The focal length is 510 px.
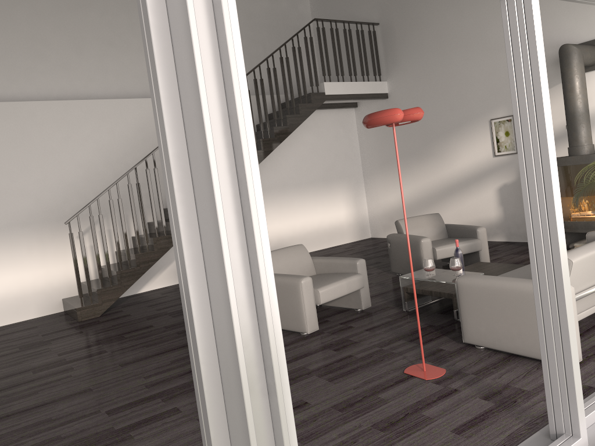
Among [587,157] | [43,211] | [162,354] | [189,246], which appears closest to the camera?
[189,246]

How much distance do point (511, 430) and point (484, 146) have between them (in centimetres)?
617

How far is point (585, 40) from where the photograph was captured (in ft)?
22.0

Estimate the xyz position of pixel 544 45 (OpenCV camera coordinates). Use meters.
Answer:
(3.43, -2.19, 7.15)

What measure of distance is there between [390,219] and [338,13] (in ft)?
14.2

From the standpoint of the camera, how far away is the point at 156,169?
7.16 meters

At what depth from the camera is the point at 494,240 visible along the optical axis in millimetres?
8257

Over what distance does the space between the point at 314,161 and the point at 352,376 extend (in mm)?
6623

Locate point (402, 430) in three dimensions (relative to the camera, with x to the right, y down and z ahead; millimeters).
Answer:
(570, 1235, 2800)

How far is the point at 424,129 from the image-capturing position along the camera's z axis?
911 centimetres

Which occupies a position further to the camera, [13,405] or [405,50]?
[405,50]

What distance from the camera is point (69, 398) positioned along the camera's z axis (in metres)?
3.95

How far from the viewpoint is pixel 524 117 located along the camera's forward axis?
2.36 m

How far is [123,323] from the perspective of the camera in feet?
20.0

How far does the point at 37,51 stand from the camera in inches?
322

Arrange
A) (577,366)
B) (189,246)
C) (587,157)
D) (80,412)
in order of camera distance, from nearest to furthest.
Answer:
(189,246), (577,366), (80,412), (587,157)

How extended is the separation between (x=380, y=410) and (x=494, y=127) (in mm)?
6014

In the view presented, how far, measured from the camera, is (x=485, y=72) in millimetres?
7959

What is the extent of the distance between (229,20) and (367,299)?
4218mm

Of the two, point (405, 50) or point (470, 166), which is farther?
point (405, 50)

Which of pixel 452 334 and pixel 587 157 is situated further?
pixel 587 157

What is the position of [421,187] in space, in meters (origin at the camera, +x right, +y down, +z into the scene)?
(2.25, -0.29, 9.35)

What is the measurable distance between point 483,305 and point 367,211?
6.98 meters
